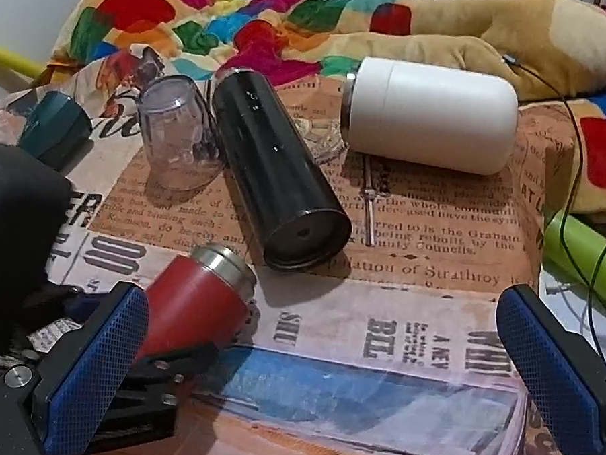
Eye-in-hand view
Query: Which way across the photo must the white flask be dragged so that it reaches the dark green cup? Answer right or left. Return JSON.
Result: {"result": "left"}
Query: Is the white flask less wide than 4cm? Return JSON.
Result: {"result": false}
